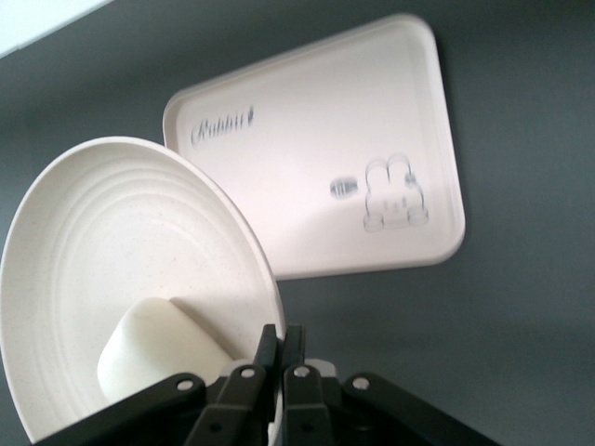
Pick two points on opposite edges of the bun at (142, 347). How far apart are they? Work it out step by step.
Actual size ≈ 5.2 cm
Edge pixels: (101, 356), (207, 334)
Size in pixels = √((207 − 101)² + (356 − 334)²) = 108 px
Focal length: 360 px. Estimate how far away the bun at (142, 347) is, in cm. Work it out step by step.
Depth = focal length × actual size / size in pixels = 360 × 5.2 / 108 = 17.3 cm
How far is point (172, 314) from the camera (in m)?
0.177
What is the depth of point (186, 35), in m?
0.412
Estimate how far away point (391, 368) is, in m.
0.337
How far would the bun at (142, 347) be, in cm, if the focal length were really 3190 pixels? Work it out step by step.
Depth = focal length × actual size / size in pixels = 3190 × 5.2 / 108 = 153.6 cm
